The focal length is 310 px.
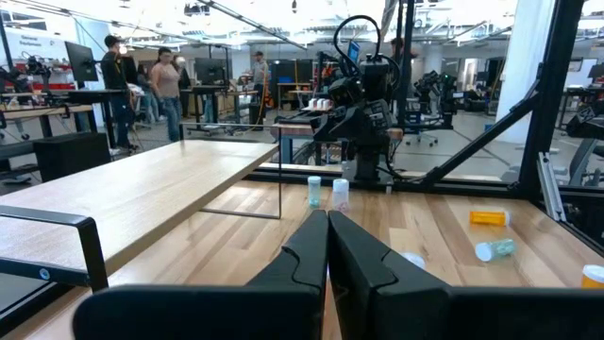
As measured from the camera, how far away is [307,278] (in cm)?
6.1

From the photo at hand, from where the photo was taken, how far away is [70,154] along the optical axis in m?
2.68

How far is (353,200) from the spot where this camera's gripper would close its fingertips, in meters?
0.59

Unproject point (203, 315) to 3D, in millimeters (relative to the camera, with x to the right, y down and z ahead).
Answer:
(-12, 16, 35)

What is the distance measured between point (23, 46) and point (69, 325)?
5019 mm

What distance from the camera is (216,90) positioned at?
179.96 inches

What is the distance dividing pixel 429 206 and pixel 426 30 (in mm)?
4345

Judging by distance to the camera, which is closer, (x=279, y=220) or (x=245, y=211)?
(x=279, y=220)

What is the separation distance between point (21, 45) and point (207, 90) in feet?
7.32

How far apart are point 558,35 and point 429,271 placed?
21.53 inches

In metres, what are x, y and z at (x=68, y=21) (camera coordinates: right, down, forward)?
(-3.213, -2.064, 4.124)

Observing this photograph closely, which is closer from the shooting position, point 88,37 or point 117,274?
point 117,274

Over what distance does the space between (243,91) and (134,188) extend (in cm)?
454.9

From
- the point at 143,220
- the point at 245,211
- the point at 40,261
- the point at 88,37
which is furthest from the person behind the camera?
the point at 88,37

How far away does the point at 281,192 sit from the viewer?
28.98 inches

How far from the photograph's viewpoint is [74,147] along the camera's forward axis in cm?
271.0

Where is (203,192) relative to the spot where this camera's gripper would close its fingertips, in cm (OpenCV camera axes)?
(-11.4, 0.1, 20.4)

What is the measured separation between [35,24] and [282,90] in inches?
131.49

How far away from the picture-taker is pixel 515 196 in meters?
0.70

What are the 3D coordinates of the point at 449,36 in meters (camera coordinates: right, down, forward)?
(2.014, -1.885, 4.195)

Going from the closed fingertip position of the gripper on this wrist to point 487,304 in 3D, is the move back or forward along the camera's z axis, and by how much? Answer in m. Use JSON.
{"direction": "back", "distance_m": 0.074}

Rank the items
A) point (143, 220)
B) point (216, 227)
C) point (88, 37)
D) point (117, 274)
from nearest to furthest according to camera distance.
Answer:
point (143, 220)
point (117, 274)
point (216, 227)
point (88, 37)

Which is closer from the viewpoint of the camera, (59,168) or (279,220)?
(279,220)

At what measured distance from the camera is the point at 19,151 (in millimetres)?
2913

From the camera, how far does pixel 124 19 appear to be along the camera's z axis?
14.405 ft

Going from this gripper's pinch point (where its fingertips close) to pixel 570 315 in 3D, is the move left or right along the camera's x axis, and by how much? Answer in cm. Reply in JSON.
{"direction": "right", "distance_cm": 2.2}

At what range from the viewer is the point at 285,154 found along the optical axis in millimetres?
1933
